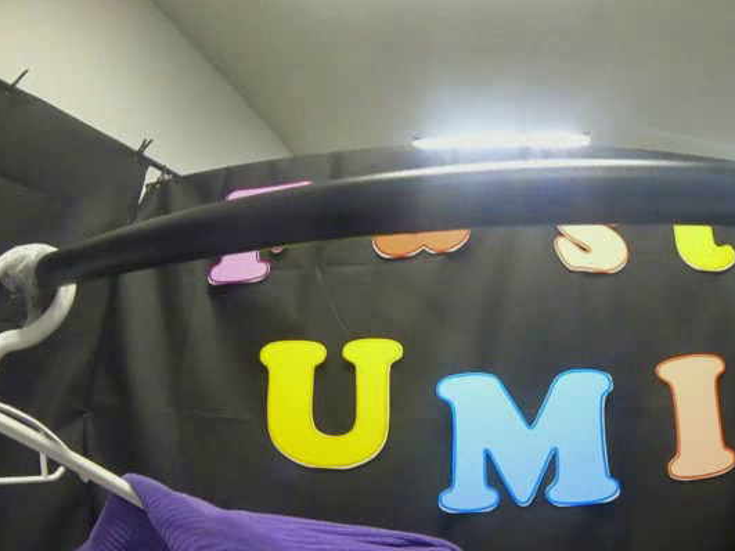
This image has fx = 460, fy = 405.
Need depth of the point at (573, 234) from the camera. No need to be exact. roughly 37 inches
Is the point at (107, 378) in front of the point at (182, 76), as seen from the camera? yes
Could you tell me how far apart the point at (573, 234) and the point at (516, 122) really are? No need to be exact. roughly 82 inches
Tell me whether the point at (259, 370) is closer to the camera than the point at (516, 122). yes
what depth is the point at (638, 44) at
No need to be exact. roughly 72 inches
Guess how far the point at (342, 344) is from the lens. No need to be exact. roughly 38 inches
